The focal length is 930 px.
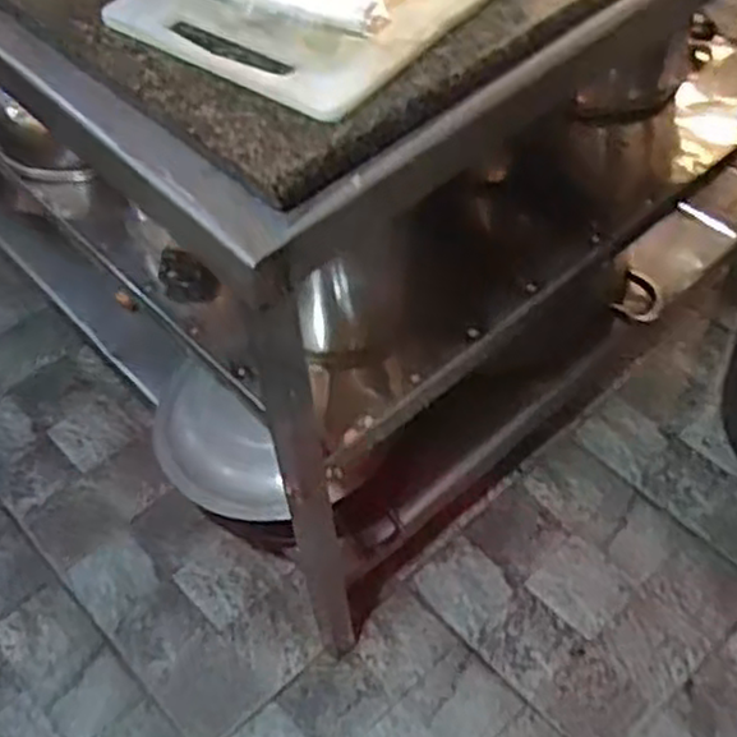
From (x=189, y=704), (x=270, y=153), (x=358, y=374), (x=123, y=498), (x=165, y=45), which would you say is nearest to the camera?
(x=270, y=153)

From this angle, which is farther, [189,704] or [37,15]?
[189,704]

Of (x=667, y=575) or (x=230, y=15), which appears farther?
(x=667, y=575)

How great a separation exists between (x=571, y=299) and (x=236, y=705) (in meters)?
0.796

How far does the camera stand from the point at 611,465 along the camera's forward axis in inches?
63.16

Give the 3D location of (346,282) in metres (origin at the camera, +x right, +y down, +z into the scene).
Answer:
(-0.027, -0.104, 1.128)

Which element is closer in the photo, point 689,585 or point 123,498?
point 689,585

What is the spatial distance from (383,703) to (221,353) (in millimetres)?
582

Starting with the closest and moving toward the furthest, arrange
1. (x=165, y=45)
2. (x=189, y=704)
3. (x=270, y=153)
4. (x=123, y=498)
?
1. (x=270, y=153)
2. (x=165, y=45)
3. (x=189, y=704)
4. (x=123, y=498)

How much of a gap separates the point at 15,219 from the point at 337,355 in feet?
3.185

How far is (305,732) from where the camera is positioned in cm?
131.9

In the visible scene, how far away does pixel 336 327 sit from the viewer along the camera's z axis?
1189 mm

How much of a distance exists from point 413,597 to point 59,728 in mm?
564

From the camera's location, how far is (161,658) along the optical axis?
140.9 centimetres

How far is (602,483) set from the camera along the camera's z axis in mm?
1575

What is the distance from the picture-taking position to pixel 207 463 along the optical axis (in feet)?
4.682

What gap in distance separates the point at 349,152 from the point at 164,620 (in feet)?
3.056

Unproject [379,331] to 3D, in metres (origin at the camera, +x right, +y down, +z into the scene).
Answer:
(0.015, -0.048, 1.202)

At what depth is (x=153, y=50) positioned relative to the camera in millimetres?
894

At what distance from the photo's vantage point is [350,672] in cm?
137.7

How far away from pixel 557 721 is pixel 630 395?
0.624 meters

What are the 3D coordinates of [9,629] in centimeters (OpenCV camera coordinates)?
(-57.1, 41.5, 145.5)

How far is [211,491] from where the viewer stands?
1437 millimetres
